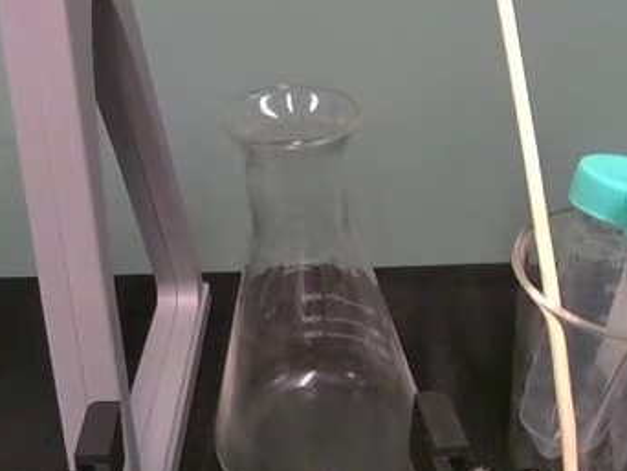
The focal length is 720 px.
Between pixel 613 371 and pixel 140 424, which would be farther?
pixel 140 424

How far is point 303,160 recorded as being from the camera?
0.710 feet

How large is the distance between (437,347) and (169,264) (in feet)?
0.443

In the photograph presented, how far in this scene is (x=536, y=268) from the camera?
26.4cm

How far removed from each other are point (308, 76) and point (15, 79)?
1.404 ft

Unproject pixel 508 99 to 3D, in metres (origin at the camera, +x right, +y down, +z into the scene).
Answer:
(0.161, -0.114, 0.616)

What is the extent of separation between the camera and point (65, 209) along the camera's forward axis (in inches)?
8.21

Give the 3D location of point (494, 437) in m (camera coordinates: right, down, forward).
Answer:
(0.071, 0.080, 0.308)

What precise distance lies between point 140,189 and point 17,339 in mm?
114

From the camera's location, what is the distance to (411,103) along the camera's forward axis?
2.031 ft

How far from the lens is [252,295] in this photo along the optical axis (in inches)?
9.80

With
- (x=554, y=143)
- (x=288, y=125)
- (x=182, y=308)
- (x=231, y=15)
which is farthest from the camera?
(x=554, y=143)

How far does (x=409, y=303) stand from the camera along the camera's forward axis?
379 mm

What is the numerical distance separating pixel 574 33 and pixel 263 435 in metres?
0.456

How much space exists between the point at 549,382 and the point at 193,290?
7.16 inches

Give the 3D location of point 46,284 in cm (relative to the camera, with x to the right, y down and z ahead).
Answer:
(-8.2, 1.5, 21.7)

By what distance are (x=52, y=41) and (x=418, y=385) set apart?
21.9 centimetres

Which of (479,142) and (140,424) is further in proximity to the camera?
(479,142)

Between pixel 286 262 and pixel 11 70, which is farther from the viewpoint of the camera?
pixel 286 262

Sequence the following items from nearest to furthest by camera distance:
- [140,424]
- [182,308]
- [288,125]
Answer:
[288,125]
[140,424]
[182,308]

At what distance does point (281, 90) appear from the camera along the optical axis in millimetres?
239

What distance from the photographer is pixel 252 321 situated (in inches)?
9.85

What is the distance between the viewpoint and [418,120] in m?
0.627
